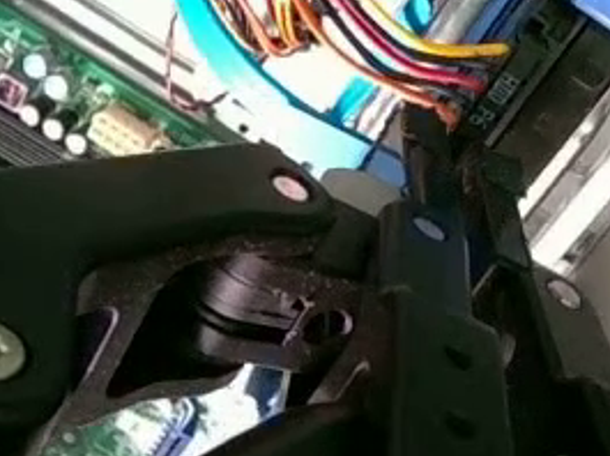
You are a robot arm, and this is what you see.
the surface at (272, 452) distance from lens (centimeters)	8.1
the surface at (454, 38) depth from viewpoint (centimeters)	16.4
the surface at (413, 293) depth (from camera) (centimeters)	9.8
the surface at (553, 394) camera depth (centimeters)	10.4
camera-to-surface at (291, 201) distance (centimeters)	11.1
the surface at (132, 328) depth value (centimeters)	10.0
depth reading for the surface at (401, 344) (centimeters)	8.9
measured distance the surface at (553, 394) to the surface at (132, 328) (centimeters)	4.8
